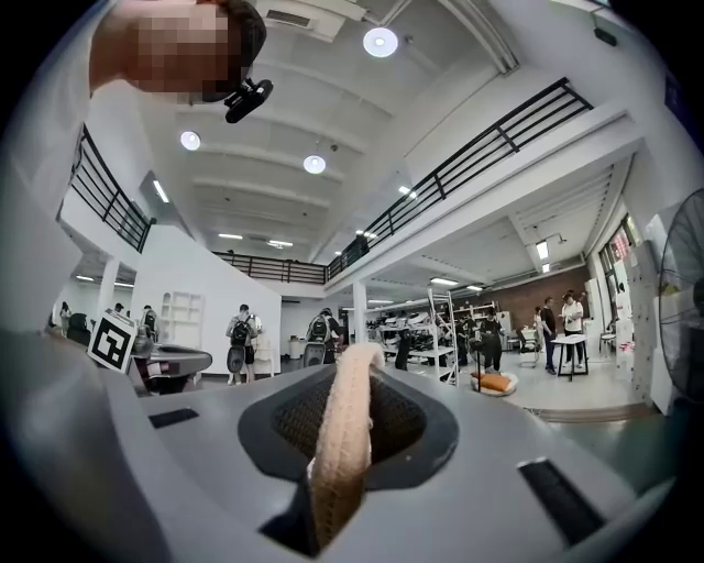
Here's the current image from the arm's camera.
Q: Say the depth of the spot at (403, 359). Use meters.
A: 2.234 m
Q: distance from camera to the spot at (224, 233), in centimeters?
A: 706.9 cm
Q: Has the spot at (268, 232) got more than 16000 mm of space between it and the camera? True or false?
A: false
